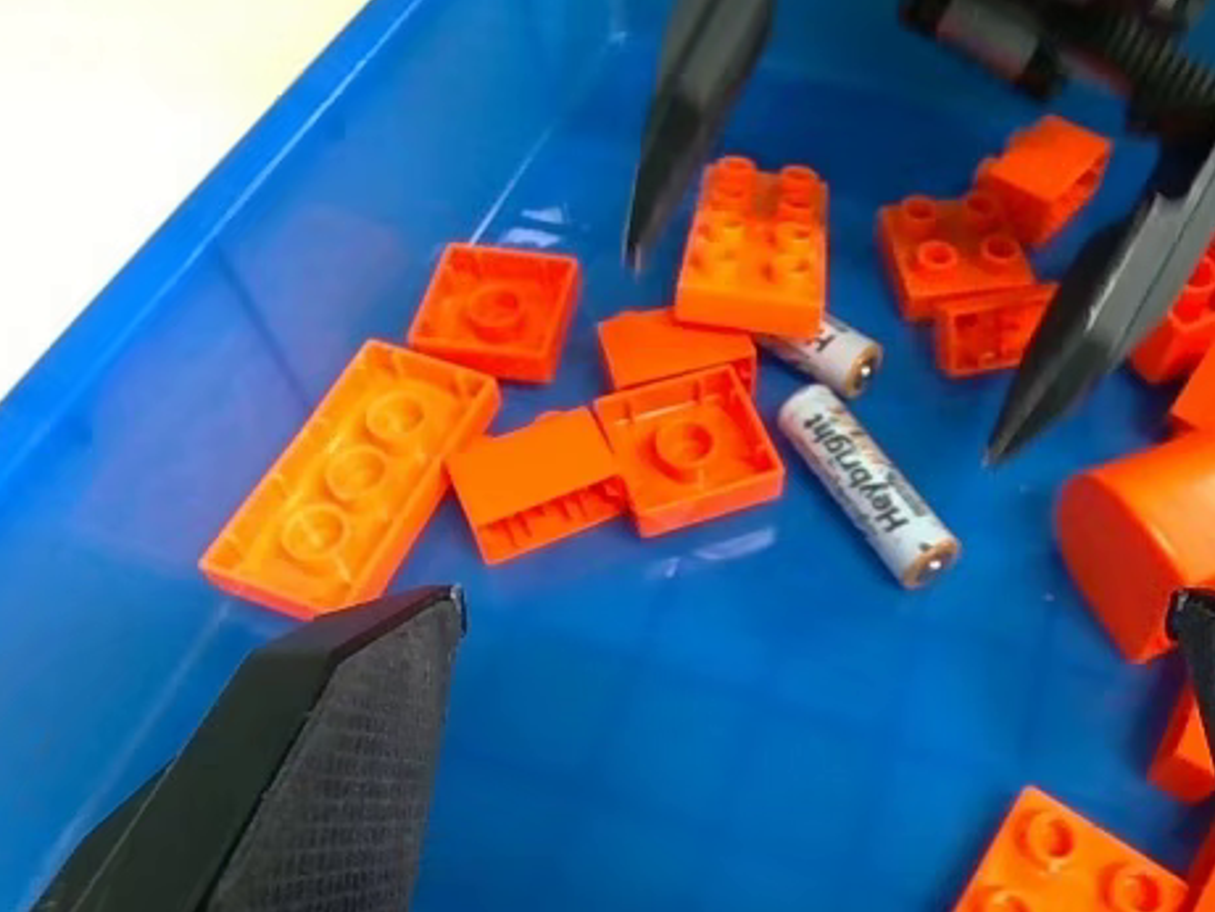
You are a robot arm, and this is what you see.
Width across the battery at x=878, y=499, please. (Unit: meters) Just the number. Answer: 0.013
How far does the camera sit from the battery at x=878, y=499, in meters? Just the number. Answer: 0.206
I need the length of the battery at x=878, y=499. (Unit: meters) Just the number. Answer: 0.047
